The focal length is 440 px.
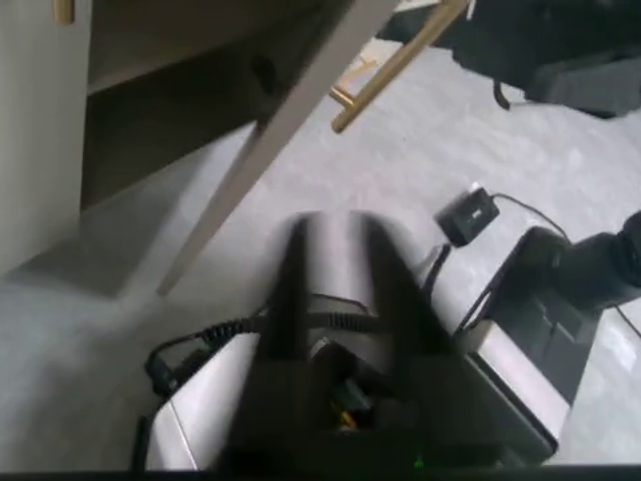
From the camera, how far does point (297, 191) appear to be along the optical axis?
0.964 metres

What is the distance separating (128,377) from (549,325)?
1.981 feet

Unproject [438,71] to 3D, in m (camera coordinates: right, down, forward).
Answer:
(0.376, -0.541, 1.403)

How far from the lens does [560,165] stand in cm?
166.6

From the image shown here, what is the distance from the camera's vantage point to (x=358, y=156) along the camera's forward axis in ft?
3.574

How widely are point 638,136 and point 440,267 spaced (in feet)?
5.881

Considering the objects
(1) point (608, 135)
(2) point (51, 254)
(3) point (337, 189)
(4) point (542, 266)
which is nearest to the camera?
(4) point (542, 266)

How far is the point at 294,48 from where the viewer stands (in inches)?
26.56

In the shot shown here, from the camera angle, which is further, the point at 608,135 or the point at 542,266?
the point at 608,135

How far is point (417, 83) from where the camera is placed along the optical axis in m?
1.321

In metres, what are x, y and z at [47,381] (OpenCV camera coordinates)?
(-0.401, 0.207, 0.614)

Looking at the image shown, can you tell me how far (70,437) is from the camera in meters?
0.606

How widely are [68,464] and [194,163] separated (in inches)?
21.84

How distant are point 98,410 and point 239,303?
28.9 cm

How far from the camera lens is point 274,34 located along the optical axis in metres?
0.680

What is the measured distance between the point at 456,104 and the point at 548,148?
0.503 meters

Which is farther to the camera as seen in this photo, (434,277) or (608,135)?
(608,135)

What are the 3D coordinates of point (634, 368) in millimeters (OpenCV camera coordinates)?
(952, 387, 1329)

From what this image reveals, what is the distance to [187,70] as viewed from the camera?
0.767 m

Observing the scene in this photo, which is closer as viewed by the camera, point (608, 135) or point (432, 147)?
point (432, 147)

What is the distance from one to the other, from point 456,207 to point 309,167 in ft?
1.456

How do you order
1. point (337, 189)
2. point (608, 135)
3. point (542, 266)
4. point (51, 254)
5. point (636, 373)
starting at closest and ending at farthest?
point (542, 266) < point (51, 254) < point (337, 189) < point (636, 373) < point (608, 135)

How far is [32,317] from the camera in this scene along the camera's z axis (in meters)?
0.631
